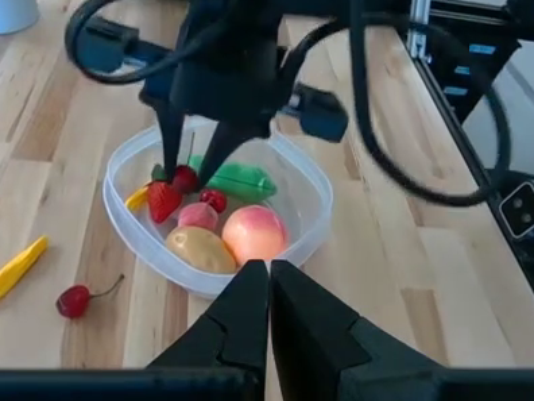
Q1. Give me the depth of the strawberry at x=165, y=196. In inches, please.
A1. The strawberry at x=165, y=196 is at a depth of 14.3 in.

Q2. How far in front of the end effector tip, along its axis, is the pink fruit at x=197, y=215? In inches, please.
A2. Along the tool axis, the pink fruit at x=197, y=215 sits beyond the tool tip by 9.2 in.

Q3. You're trying to reach the pink fruit at x=197, y=215. Move left or right?
A3. Measured against the claw, the pink fruit at x=197, y=215 lies left.

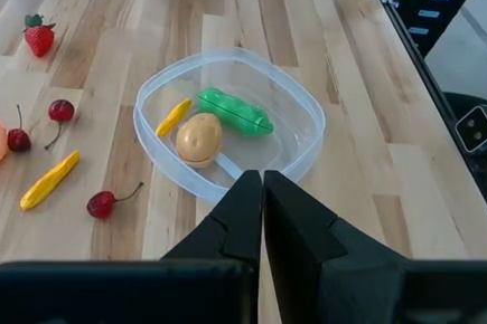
Q4. Give me the depth of the tupperware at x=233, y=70. In inches, please.
A4. The tupperware is at a depth of 18.5 in.

Q5. How far in front of the end effector tip, along its axis, is the strawberry at x=38, y=32? In inches, please.
A5. Along the tool axis, the strawberry at x=38, y=32 sits beyond the tool tip by 13.2 in.

Q6. You're trying to reach the tupperware. Move left or right?
A6. Measured against the claw, the tupperware lies left.

